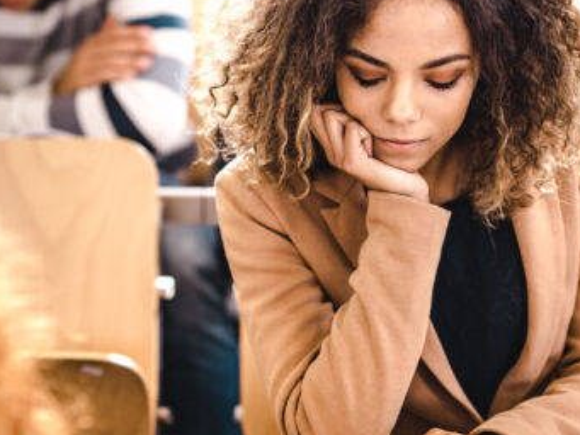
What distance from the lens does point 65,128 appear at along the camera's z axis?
7.50 ft

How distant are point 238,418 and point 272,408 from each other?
0.24 m

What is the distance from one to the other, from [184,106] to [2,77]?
0.37m

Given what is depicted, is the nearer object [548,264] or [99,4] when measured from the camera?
[548,264]

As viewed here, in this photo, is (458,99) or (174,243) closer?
(458,99)

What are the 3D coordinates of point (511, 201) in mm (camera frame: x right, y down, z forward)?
(244, -18, 1498)

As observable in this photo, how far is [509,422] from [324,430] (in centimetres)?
19

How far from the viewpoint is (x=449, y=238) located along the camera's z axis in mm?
1538

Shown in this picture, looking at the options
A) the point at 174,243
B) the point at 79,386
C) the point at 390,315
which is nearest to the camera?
the point at 390,315

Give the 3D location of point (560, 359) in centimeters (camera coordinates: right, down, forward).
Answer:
(30, 16, 154)

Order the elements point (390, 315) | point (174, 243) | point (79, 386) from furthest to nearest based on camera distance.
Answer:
1. point (174, 243)
2. point (79, 386)
3. point (390, 315)

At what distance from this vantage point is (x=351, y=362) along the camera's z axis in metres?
1.40

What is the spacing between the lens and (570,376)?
1.49 metres

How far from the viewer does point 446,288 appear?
152cm

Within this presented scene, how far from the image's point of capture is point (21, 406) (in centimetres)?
94

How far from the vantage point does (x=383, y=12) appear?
141cm

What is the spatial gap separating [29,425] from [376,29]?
2.04 ft

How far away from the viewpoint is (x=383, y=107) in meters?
1.43

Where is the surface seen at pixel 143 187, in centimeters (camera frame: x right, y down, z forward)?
(-20, -4, 184)

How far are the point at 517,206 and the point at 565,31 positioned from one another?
208mm

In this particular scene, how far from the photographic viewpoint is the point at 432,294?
1525 mm

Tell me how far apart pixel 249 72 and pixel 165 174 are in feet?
2.85
